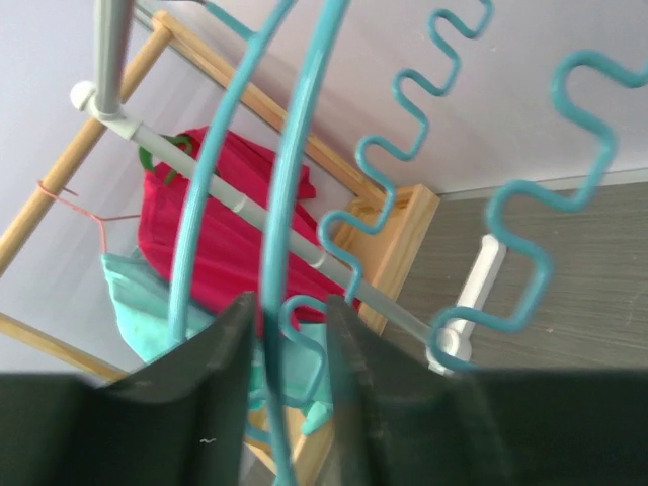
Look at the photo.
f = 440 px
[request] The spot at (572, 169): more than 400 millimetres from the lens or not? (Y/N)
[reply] Y
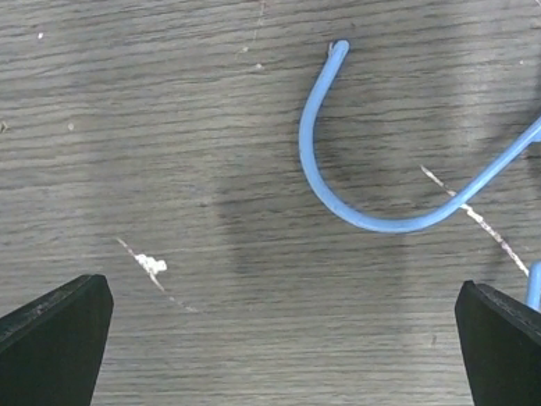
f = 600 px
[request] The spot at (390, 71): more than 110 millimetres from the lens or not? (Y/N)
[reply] Y
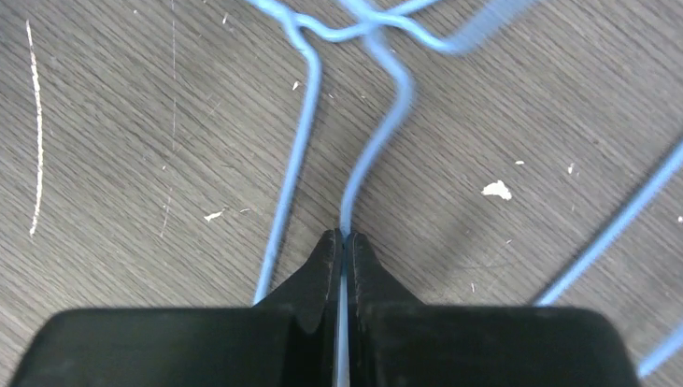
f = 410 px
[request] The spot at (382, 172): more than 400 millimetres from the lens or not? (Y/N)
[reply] N
